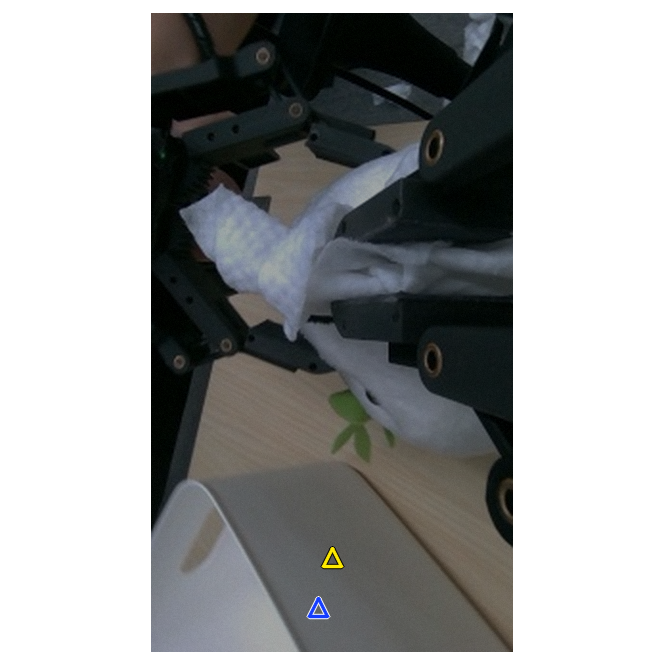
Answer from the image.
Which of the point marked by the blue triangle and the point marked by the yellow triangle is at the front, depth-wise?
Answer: point marked by the blue triangle
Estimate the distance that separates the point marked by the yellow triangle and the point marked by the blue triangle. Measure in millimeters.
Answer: 37
